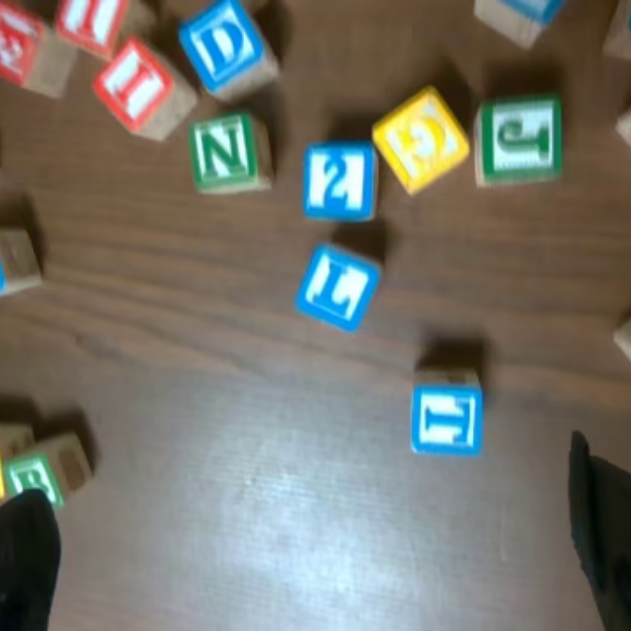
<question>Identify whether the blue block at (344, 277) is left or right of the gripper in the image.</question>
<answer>Right.</answer>
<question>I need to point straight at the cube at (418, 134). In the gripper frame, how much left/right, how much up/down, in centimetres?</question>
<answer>5.0 centimetres right, then 4.1 centimetres up.</answer>
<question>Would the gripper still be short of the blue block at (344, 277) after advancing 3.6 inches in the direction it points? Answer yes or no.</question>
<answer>Yes.</answer>
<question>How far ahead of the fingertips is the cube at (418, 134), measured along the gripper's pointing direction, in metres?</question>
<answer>About 0.172 metres.</answer>
